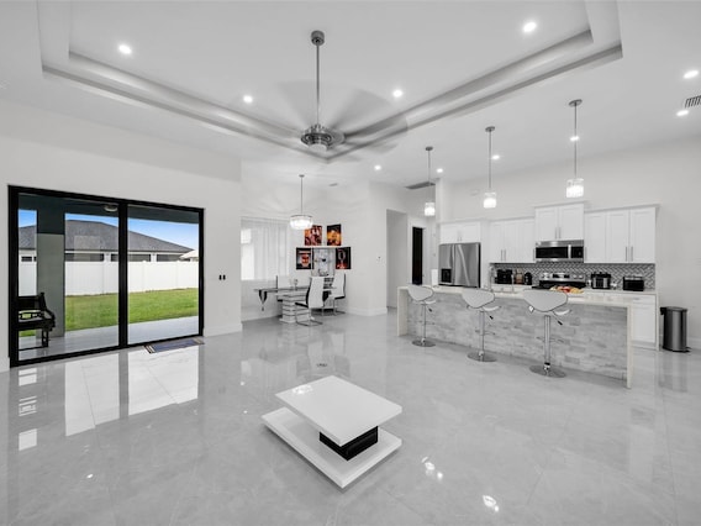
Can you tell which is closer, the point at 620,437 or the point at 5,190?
the point at 620,437

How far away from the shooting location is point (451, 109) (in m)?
4.28

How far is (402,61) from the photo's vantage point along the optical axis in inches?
131

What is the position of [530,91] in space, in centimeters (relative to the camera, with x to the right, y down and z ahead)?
(215, -205, 364)

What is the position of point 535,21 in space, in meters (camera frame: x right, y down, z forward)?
(1.70, -2.23, 2.81)

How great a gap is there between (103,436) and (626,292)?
7286 millimetres

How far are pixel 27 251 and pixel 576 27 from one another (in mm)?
7021

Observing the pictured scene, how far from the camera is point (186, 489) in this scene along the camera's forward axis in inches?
72.1

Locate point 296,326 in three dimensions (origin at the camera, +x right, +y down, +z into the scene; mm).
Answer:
(-1181, 1387, 6563)

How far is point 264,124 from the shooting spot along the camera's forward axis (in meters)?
4.92

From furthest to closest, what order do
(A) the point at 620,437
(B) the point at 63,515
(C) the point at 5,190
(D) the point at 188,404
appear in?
(C) the point at 5,190 > (D) the point at 188,404 > (A) the point at 620,437 > (B) the point at 63,515

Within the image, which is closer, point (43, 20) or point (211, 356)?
point (43, 20)

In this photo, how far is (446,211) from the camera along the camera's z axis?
763 centimetres

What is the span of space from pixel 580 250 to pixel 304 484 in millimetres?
6126

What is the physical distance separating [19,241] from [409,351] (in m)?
5.65

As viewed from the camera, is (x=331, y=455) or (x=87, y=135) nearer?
(x=331, y=455)

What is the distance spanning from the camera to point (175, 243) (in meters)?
5.45

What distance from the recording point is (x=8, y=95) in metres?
3.71

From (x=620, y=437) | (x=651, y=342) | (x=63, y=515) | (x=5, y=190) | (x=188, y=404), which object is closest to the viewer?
(x=63, y=515)

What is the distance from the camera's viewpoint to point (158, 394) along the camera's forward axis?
3152 mm

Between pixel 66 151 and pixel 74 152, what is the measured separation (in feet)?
0.30

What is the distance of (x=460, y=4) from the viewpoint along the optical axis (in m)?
2.60

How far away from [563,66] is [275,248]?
660cm
